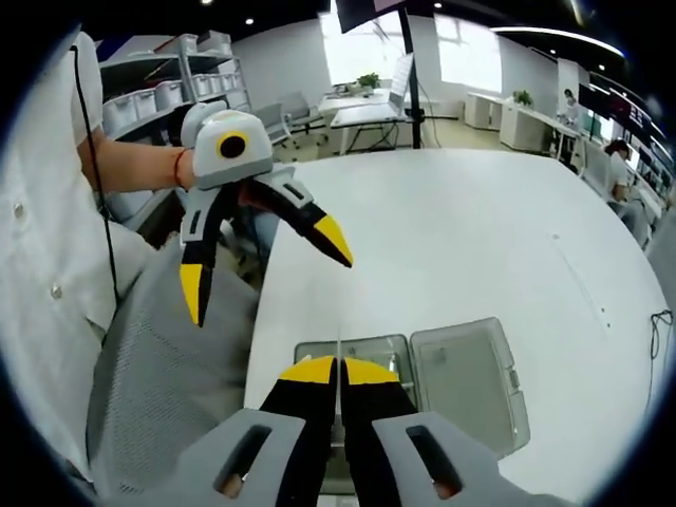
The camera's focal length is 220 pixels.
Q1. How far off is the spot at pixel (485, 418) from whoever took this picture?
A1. 14.5 cm.

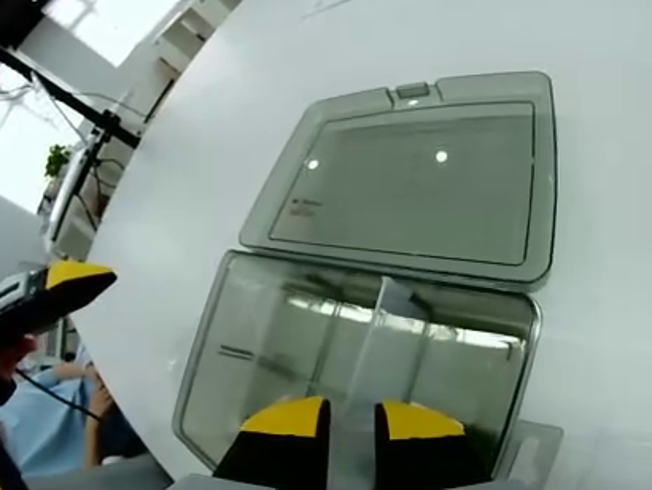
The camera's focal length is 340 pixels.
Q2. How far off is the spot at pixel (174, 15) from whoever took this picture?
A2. 399.1 cm.

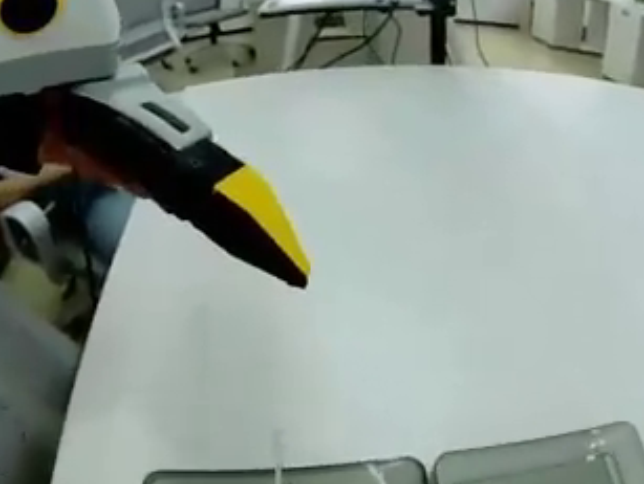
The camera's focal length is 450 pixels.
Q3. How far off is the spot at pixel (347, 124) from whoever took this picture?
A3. 50.0 cm.

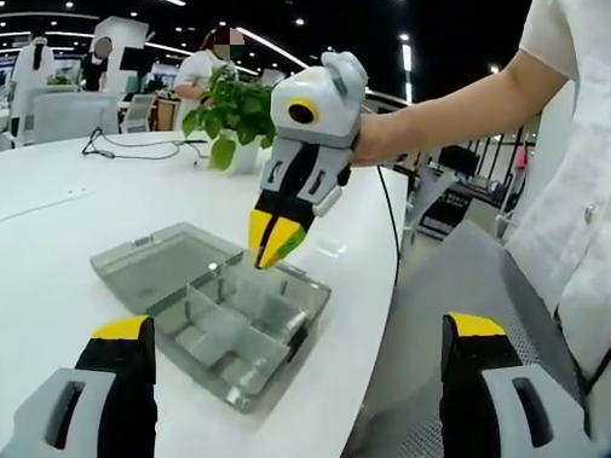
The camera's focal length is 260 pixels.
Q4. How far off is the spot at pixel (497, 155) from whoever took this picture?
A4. 373.2 cm.

